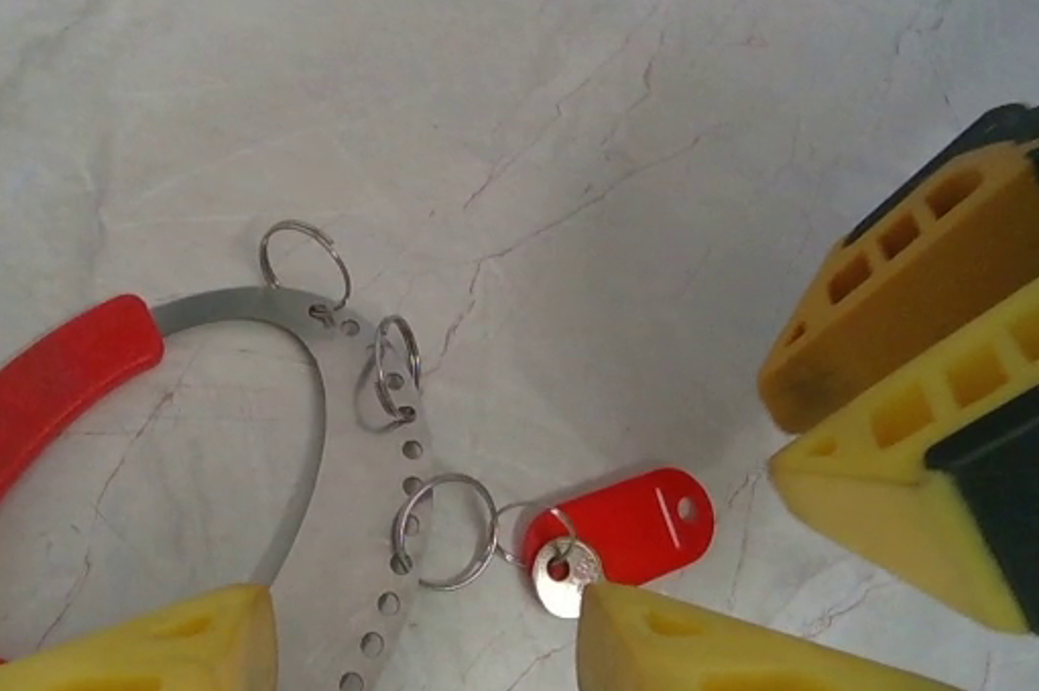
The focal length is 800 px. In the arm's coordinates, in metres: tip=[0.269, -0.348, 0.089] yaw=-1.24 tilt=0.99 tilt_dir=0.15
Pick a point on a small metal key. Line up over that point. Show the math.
Small metal key: pixel (558, 574)
Spot straight below the gripper: (331, 684)
Gap right in the picture ≈ 0.047 m
Gap up in the picture ≈ 0.022 m
Picture right, in the arm's axes = (cos(yaw), sin(yaw)) = (cos(-1.24), sin(-1.24)) = (0.325, -0.946)
Picture up, in the arm's axes = (-sin(yaw), cos(yaw)) = (0.946, 0.325)
Move = gap right × picture right + gap up × picture up = 0.047 × (0.325, -0.946) + 0.022 × (0.946, 0.325) = (0.036, -0.037) m
Target = tip + move = (0.269, -0.348) + (0.036, -0.037) = (0.305, -0.385) m
Length of the move = √(0.036² + (-0.037)²) = 0.052 m
Lined up already (within 0.02 m)? 0.052 ≥ 0.02, so no
